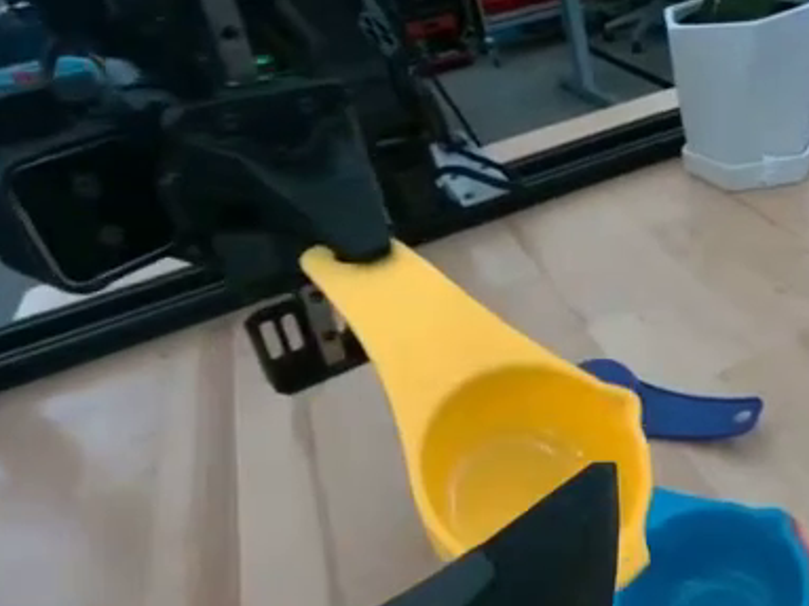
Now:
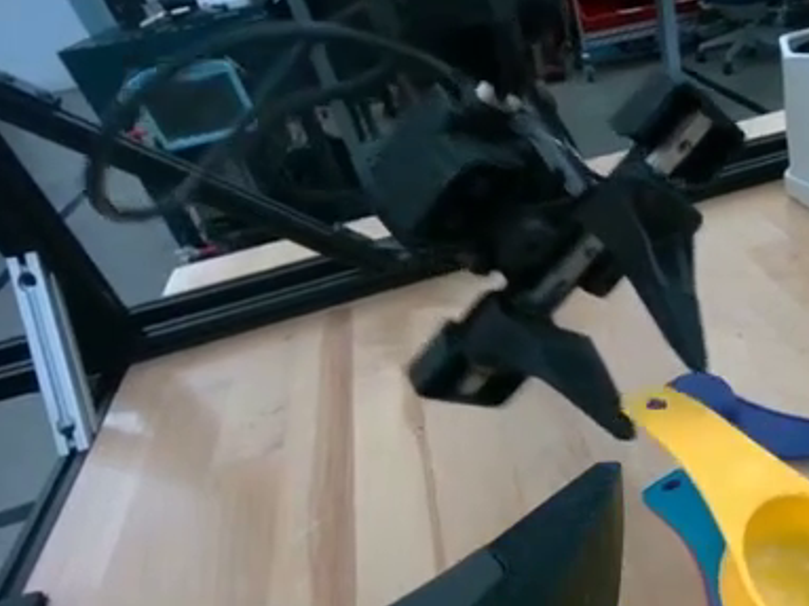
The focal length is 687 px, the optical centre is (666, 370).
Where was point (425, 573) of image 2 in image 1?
[317, 596]
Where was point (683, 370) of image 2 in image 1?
[584, 357]
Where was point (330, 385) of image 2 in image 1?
[209, 404]
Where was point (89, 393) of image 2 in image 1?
out of view
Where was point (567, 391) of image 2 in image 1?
moved
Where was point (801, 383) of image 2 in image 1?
[704, 362]
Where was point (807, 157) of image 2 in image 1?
[703, 131]
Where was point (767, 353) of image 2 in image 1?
[670, 334]
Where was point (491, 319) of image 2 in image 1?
moved
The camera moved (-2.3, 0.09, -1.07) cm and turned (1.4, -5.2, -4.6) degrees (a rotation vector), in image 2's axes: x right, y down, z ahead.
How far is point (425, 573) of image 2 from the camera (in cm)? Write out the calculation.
In image 1: (317, 596)
Lens distortion: small
Without the rotation = (317, 596) rotated by (-1.4, 5.2, 4.6) degrees = (373, 580)
Disparity in x = 373 - 425 = -52 px
Pixels from centre = 373 - 666 = -293 px
Depth = (focal length × move right - pixels from centre × move ahead) / disparity = (687 × (-2.3) - (-293) × (-1.07)) / (-52) = (-1580.1 - 313.51) / (-52) = -1893.61 / (-52) = 36.4 cm
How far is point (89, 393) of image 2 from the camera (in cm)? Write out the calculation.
In image 1: out of view, so can't triangulate
Depth ≈ 50.4 cm
